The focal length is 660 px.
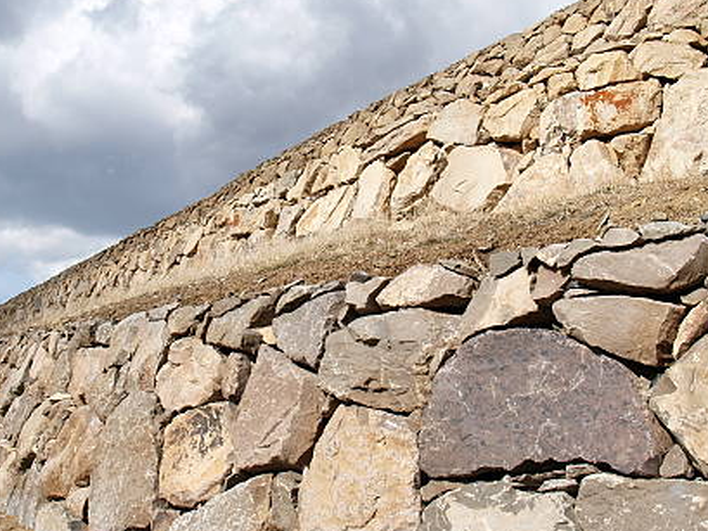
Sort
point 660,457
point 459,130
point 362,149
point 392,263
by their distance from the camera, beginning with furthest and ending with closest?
point 362,149
point 459,130
point 392,263
point 660,457

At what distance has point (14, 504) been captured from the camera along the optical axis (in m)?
7.00

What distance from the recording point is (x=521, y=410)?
11.5ft

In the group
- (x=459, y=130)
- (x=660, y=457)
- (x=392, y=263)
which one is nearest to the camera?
(x=660, y=457)

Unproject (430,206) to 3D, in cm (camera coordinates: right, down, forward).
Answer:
(92, -72, 807)

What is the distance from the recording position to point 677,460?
3.04m

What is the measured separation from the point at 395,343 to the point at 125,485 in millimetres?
2892

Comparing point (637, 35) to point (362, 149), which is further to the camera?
point (362, 149)

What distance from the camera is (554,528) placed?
10.4 ft

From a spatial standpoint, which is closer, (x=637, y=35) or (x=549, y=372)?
(x=549, y=372)

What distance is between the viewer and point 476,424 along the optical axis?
3.59 metres

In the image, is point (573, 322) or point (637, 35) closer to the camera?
point (573, 322)

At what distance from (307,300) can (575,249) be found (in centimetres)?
216

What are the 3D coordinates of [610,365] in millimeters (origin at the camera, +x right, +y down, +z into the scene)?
(1275, 501, 3378)

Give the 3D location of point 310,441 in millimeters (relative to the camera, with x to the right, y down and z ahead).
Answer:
(-294, 1178, 4396)

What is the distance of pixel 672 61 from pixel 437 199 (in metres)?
2.83

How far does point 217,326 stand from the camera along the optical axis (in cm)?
571

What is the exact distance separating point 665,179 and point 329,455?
3856mm

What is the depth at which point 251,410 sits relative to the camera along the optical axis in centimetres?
484

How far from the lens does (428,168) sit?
27.6ft

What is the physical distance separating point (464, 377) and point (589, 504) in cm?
90

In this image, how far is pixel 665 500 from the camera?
2977 millimetres

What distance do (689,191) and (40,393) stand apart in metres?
7.80
